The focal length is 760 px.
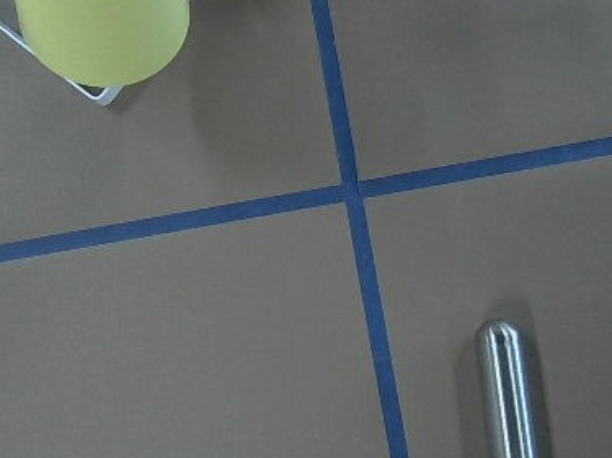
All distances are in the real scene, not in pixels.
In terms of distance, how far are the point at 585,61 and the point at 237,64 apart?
0.19 meters

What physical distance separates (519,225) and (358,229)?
0.09m

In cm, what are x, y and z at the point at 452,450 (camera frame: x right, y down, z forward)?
(7.9, 11.9, 40.2)

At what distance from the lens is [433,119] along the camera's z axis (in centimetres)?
41.8

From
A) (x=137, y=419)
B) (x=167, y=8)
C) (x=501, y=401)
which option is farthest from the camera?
(x=137, y=419)

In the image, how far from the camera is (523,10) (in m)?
0.42

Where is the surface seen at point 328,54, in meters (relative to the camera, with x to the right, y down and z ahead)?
(0.013, -0.097, 0.424)

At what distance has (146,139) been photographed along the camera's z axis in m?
0.43

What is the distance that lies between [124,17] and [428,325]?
22.0cm

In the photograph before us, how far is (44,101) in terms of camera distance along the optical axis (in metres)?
0.43

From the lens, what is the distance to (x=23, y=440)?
417mm

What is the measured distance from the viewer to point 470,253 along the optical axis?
1.346 ft

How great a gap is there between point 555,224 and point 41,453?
30.7 cm

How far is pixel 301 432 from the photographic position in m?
0.41

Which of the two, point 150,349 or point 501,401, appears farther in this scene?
point 150,349

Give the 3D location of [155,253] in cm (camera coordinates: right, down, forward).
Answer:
(-8.3, 1.4, 42.1)

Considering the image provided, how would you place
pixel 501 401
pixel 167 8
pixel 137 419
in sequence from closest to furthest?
pixel 167 8
pixel 501 401
pixel 137 419

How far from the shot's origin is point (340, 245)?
415 mm

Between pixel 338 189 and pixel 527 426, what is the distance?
0.523ft

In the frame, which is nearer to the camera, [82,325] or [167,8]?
[167,8]

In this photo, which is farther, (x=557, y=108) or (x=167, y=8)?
(x=557, y=108)

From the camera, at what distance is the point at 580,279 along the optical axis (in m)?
0.41

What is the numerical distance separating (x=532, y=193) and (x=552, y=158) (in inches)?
0.85
